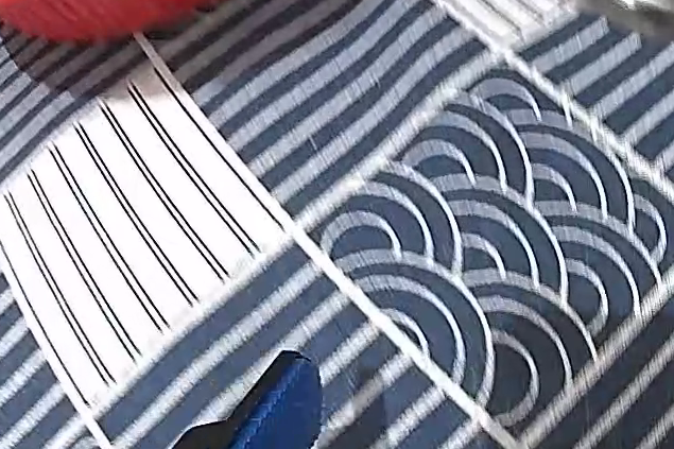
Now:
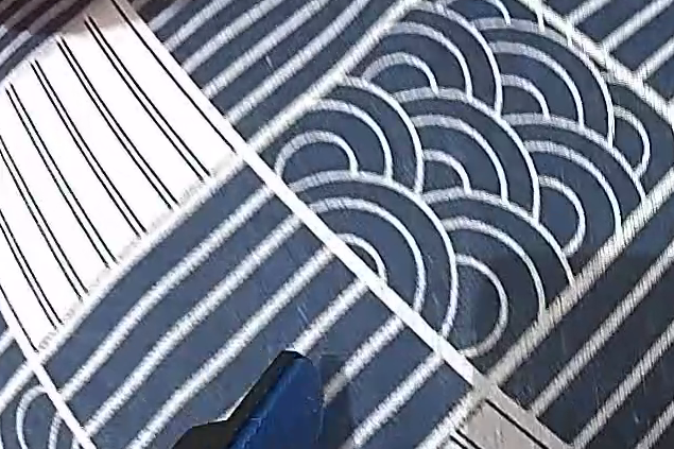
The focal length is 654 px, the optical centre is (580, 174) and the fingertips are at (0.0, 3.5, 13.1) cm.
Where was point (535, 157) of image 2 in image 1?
[563, 245]
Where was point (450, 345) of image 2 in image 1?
[486, 413]
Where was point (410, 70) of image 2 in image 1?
[448, 160]
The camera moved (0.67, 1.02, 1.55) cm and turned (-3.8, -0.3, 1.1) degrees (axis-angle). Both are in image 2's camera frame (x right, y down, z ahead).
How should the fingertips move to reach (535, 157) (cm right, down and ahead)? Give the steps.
Same point in image 1: (563, 245)
Lens distortion: small
Without the rotation = (563, 245) rotated by (3.8, 0.3, -1.1) degrees = (567, 202)
Shift in y = 202 − 157 = 45 px
Pixels from centre = 202 − 174 = 28 px
Depth = (focal length × move down − pixels from centre × move ahead) ÷ shift = (654 × 1.02 − 28 × 1.55) ÷ 45 = (667.08 − 43.4) ÷ 45 = 623.68 ÷ 45 = 13.9 cm
Right of the camera = (x − centre x) × depth ÷ focal length = (535 − 580) × 13.9 ÷ 654 = -1.0 cm
Down from the camera = (y − centre y) × depth ÷ focal length = (157 − 174) × 13.9 ÷ 654 = -0.4 cm
From the fingertips = (right, down, depth) − fingertips = (-1.0, -0.4, 13.9) − (0.0, 3.5, 13.1) = (-1.0, -3.9, 0.8) cm
Between the fingers? no
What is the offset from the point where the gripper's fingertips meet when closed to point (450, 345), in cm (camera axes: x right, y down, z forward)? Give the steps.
Same point in image 1: (486, 413)
Lens distortion: noticeable, but triangulation still works here
Without the rotation = (486, 413) rotated by (3.8, 0.3, -1.1) degrees = (496, 366)
Shift in x = 496 − 450 = 46 px
Pixels from centre = 496 − 580 = -84 px
Depth = (focal length × move right − pixels from centre × move ahead) ÷ shift = (654 × 0.67 − (-84) × 1.55) ÷ 46 = (438.18 − (-130.2)) ÷ 46 = 568.38 ÷ 46 = 12.4 cm
Right of the camera = (x − centre x) × depth ÷ focal length = (450 − 580) × 12.4 ÷ 654 = -2.5 cm
Down from the camera = (y − centre y) × depth ÷ focal length = (345 − 174) × 12.4 ÷ 654 = 3.2 cm
From the fingertips = (right, down, depth) − fingertips = (-2.5, 3.2, 12.4) − (0.0, 3.5, 13.1) = (-2.5, -0.3, -0.7) cm
Between the fingers? maybe
